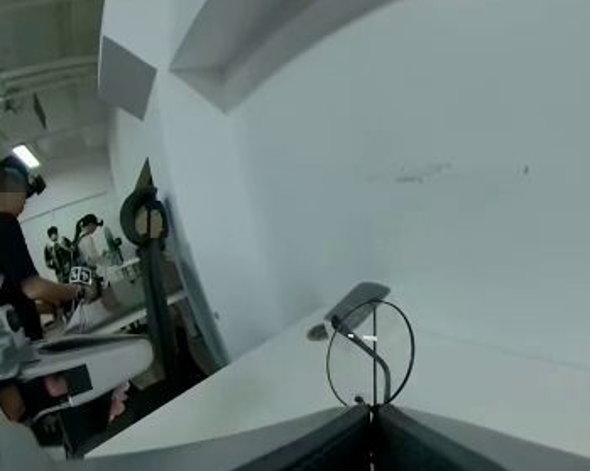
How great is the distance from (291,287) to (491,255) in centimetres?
54.4

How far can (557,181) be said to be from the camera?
0.183m

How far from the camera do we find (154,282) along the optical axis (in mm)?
595

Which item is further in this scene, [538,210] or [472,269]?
[472,269]

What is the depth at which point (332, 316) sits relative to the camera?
433 mm

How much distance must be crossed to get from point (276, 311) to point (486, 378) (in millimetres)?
707

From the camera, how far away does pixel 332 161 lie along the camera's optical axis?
46.1cm

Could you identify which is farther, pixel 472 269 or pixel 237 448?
pixel 472 269

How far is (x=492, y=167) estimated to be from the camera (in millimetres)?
242

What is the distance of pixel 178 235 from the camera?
0.798 meters

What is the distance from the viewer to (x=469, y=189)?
273 millimetres

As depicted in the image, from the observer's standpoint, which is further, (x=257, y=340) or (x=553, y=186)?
(x=257, y=340)

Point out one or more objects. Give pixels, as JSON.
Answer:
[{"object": "desk", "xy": [90, 363]}]

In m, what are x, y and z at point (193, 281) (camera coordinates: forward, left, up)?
(0.812, 0.320, -0.132)

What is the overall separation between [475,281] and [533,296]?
83 mm

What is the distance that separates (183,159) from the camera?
2.323ft

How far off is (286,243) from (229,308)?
289mm

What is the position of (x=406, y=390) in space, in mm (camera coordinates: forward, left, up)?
(277, -141, -209)
